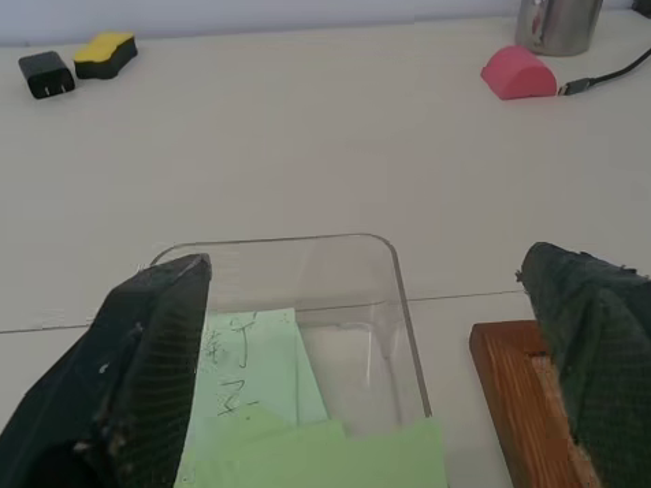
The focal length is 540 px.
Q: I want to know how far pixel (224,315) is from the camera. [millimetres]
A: 248 millimeters
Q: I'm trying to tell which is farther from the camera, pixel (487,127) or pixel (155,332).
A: pixel (487,127)
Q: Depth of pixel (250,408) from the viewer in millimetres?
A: 211 millimeters
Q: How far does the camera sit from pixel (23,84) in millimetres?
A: 494 millimeters
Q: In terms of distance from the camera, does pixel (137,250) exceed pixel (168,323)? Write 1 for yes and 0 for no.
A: 1
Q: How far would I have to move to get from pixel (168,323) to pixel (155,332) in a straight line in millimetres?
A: 6 millimeters
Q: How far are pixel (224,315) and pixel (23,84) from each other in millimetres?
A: 385 millimeters
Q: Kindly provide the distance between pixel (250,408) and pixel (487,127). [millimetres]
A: 291 millimeters
